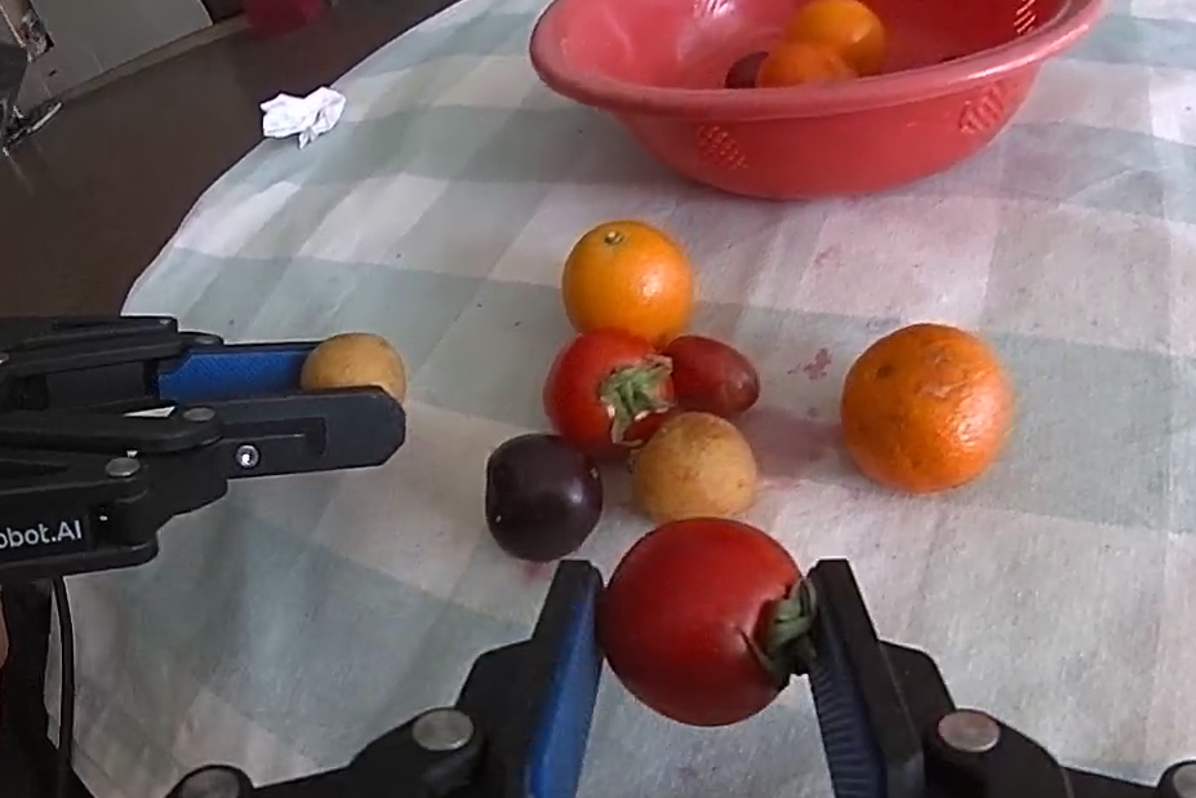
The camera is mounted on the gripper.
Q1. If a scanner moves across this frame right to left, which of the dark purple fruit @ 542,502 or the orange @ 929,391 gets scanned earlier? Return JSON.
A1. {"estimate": "the orange"}

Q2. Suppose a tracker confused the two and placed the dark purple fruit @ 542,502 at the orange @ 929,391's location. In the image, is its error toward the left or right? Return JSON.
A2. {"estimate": "right"}

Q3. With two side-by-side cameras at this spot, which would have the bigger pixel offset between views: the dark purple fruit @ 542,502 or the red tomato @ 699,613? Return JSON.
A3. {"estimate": "the red tomato"}

